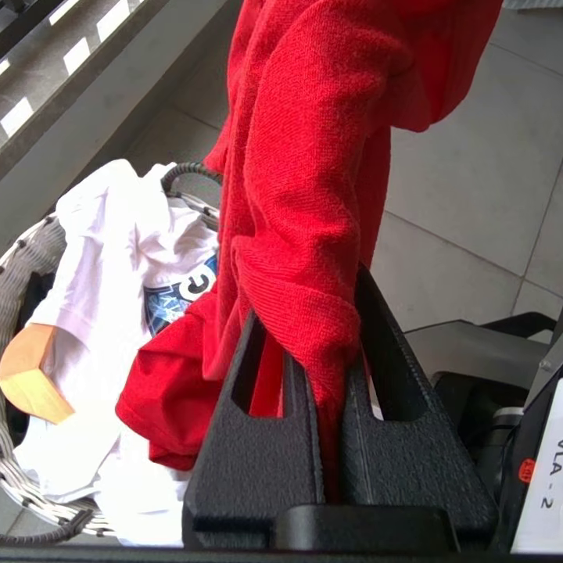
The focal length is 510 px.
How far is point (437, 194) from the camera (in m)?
1.104
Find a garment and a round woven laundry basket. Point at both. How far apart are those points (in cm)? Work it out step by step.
Garment: at (137, 264), depth ≈ 59.1 cm
Round woven laundry basket: at (33, 255), depth ≈ 61.5 cm
Difference across the image ≈ 13.4 cm
Depth difference = 61.5 - 59.1 = 2.4 cm
Total distance = sqrt(difference across the image^2 + depth difference^2) = sqrt(13.4^2 + 2.4^2) = 13.6 cm
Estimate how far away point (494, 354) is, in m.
0.680
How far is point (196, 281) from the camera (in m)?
0.600
